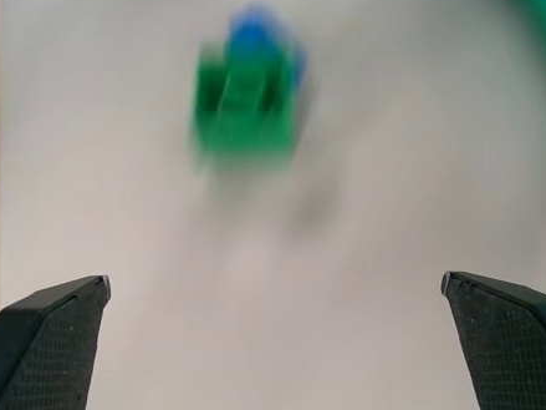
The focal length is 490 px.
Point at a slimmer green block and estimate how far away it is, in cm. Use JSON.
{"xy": [244, 112], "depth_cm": 16.4}
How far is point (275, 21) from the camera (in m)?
0.212
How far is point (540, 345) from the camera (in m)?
0.072
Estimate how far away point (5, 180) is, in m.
0.199
